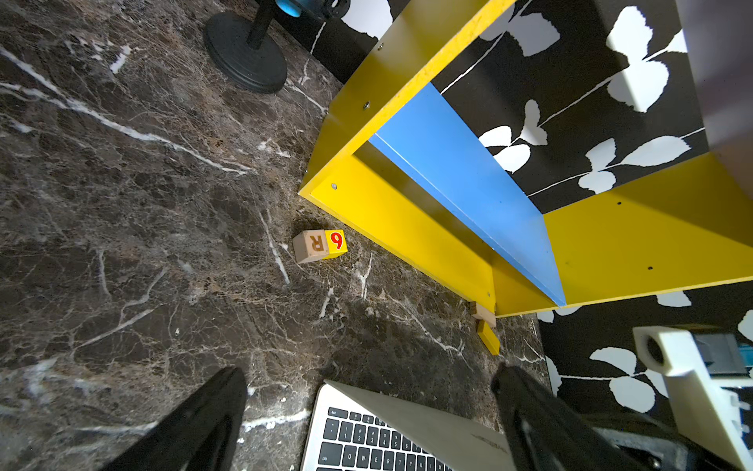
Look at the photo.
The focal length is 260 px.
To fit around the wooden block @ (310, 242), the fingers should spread 0.039m.
